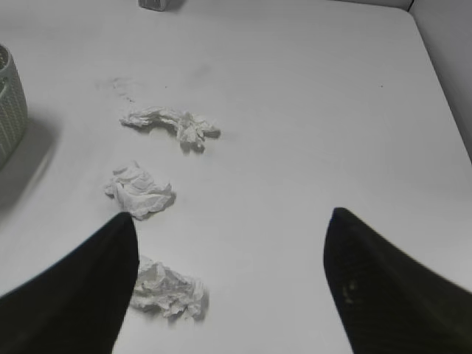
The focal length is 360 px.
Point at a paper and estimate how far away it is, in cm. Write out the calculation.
Pixel: (133, 188)
Opposite edges: (113, 176), (164, 208)
Apparent size = √((164 - 113)² + (208 - 176)²) = 60 px
Real size ≈ 6.4 cm
Depth = focal length · real size / apparent size = 360 · 6.4 / 60 = 38.4 cm
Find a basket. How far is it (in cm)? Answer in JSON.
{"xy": [13, 110], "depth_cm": 34.3}
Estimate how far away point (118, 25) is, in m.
0.535
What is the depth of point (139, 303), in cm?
29.3
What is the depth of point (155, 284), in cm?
30.0
